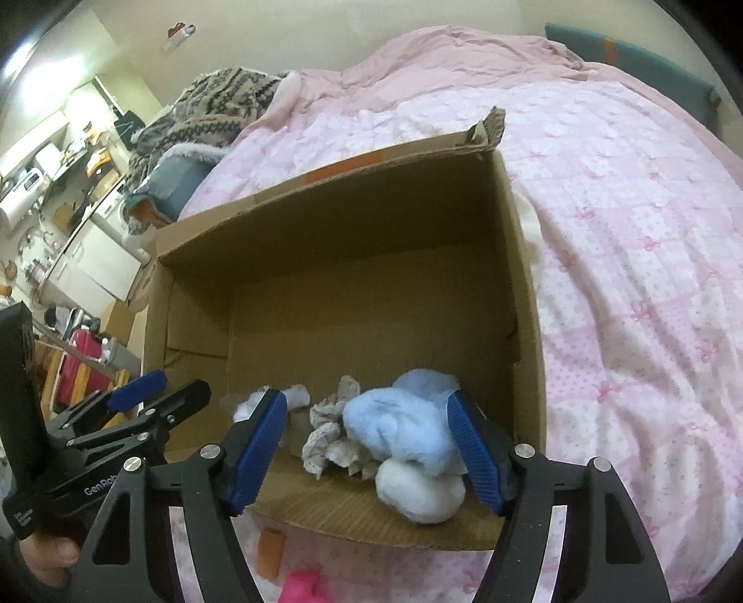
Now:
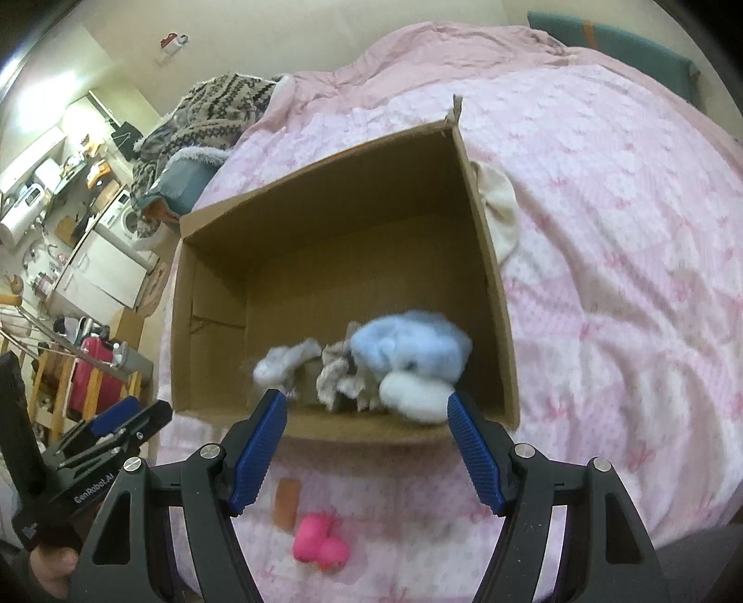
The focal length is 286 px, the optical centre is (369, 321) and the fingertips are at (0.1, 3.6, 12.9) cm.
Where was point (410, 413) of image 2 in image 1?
[411, 516]
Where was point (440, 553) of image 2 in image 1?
out of view
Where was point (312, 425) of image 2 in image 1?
[298, 495]
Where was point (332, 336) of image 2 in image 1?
[324, 382]
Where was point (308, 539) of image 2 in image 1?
[292, 599]
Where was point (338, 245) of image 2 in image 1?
[336, 273]
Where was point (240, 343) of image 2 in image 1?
[222, 376]
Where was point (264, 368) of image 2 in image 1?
[245, 414]
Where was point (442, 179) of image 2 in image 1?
[467, 208]
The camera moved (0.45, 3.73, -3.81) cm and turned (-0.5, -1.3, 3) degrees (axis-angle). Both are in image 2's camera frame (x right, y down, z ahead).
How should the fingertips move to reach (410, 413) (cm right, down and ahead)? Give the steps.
Same point in image 1: (411, 516)
Lens distortion: too large to triangulate
Depth: about 14.8 cm
Right of the camera: about 2.2 cm
Down from the camera: about 4.9 cm
From the fingertips = (right, down, depth) - fingertips = (2.2, 4.9, 14.8) - (0.1, 3.6, 12.9) = (2.1, 1.3, 1.9) cm
Between the fingers? maybe
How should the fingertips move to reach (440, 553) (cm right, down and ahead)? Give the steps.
Same point in image 1: out of view, so can't triangulate
Depth: about 15.0 cm
Right of the camera: about 5.1 cm
Down from the camera: about 16.6 cm
From the fingertips = (right, down, depth) - fingertips = (5.1, 16.6, 15.0) - (0.1, 3.6, 12.9) = (5.0, 13.0, 2.1) cm
Between the fingers? no
